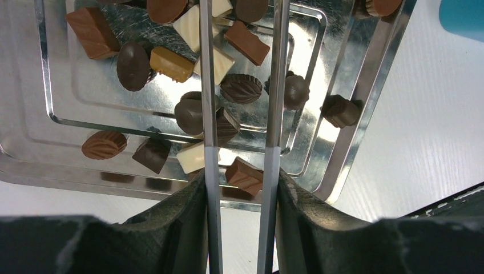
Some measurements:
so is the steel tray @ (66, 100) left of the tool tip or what Yep.
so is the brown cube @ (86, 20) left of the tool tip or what Yep.
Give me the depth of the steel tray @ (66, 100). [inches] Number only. 8.3
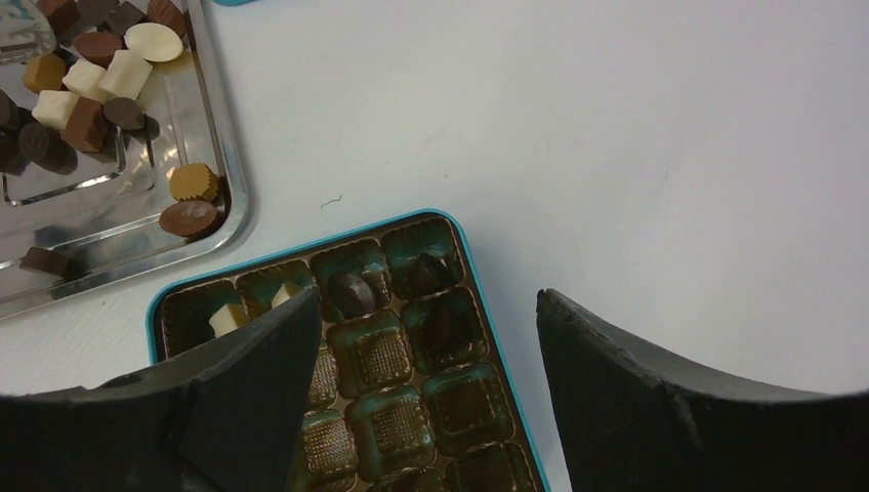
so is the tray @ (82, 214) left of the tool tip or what Yep.
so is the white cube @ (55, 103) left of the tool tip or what Yep.
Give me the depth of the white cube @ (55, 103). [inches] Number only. 12.8
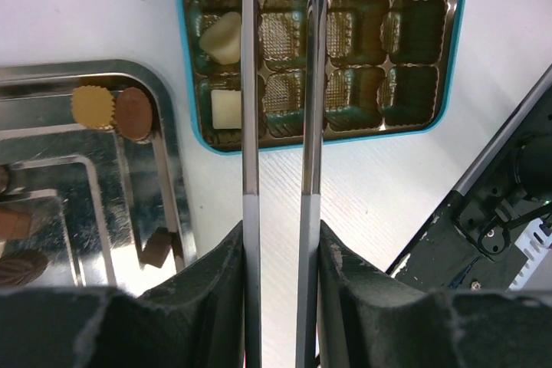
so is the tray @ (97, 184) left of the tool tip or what Yep.
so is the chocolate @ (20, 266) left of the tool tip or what Yep.
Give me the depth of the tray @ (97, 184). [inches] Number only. 9.6
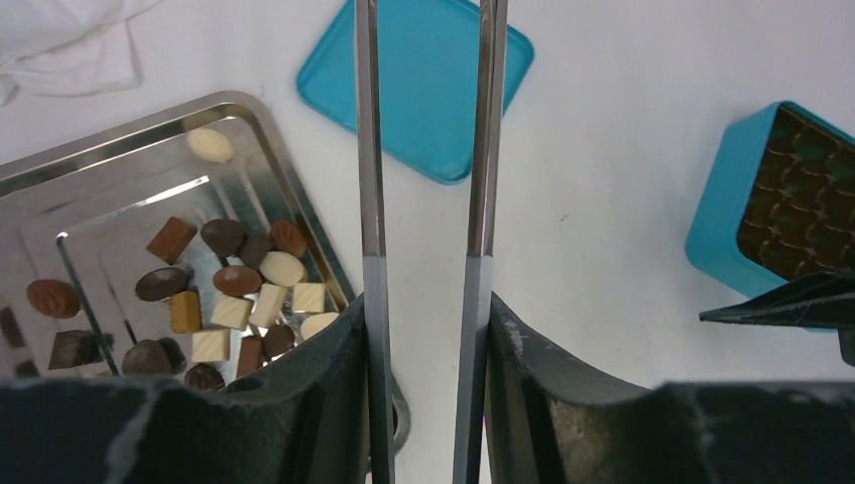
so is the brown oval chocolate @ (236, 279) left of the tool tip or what Yep.
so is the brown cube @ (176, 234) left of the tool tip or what Yep.
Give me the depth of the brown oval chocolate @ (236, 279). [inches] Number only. 13.6
